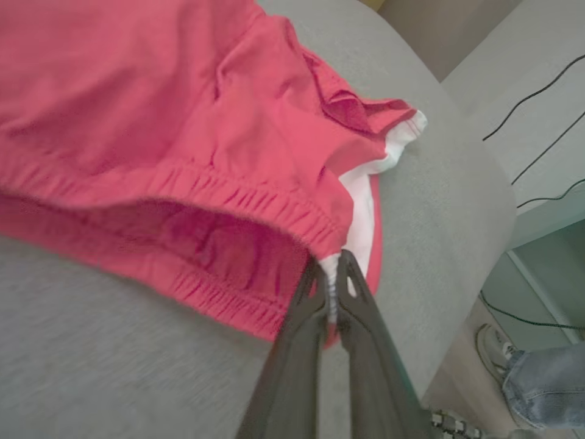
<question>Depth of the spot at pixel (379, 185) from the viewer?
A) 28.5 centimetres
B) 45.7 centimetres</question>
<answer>A</answer>
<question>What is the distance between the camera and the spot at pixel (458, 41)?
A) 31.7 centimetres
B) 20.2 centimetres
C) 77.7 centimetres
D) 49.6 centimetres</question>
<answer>C</answer>
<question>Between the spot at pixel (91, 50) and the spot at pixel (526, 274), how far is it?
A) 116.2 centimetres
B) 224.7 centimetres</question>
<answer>A</answer>
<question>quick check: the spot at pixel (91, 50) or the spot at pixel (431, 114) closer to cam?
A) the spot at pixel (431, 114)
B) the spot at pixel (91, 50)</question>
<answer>B</answer>
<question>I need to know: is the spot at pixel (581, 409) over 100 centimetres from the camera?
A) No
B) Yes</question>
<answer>A</answer>
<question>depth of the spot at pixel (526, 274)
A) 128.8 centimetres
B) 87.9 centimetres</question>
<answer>B</answer>
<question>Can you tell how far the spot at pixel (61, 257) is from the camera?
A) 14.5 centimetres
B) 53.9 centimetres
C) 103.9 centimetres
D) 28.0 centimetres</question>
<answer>A</answer>
